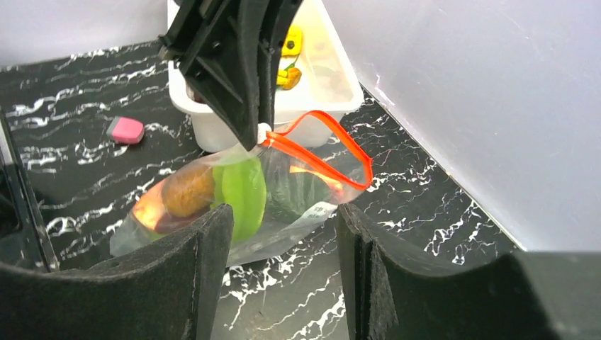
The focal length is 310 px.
- How far back from the lens is the point at column 139, row 69, in centimeters?
- 65.5 cm.
- In this picture, how far from the camera is the point at column 385, row 67, in centimeters?
- 74.3 cm.
- Estimate the distance from the camera to the point at column 144, row 40. [centimeters]
- 71.8 cm.
- Depth of the point at column 283, row 71 from the viewer, in centimeters?
- 68.5 cm.
- Tell me how far into the scene the point at column 392, row 190 sits, measured from the camera. [centimeters]
- 62.5 cm.
- How far from the camera would you say the point at column 374, row 214 is, in centimeters?
- 58.4 cm.
